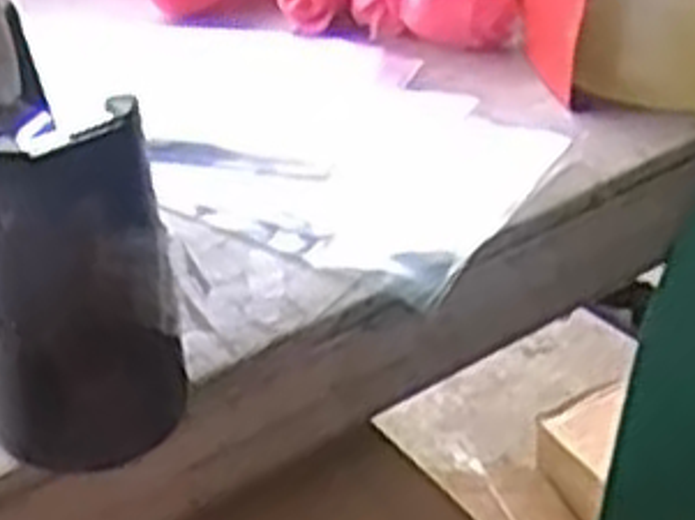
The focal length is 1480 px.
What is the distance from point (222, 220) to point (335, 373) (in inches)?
3.25

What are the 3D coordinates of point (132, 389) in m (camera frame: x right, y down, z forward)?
(-0.060, 0.036, 0.414)

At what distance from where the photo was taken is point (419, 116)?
58.1 centimetres

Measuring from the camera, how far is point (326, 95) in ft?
1.95

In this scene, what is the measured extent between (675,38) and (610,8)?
0.098ft

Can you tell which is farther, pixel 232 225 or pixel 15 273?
pixel 232 225

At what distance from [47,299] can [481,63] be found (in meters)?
0.29

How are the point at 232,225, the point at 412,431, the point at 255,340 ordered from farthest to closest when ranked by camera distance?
the point at 412,431 → the point at 232,225 → the point at 255,340

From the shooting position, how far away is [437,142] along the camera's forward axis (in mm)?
565

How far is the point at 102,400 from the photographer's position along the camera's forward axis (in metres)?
0.41

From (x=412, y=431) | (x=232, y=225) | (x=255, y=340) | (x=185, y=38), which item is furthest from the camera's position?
(x=412, y=431)

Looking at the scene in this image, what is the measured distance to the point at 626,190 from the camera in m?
0.55

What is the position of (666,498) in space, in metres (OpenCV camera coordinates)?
(0.123, 0.092, 0.597)

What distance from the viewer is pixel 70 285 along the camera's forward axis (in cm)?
38.6

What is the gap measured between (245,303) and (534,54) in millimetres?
217

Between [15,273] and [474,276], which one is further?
[474,276]

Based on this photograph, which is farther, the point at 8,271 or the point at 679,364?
the point at 679,364

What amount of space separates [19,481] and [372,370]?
0.13 metres

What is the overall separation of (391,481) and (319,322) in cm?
7.4

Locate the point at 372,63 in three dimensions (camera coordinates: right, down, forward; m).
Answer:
(0.011, -0.082, 0.620)

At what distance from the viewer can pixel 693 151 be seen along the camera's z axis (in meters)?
0.57

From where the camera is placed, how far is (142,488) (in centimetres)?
45.0

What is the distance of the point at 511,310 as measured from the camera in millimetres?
528
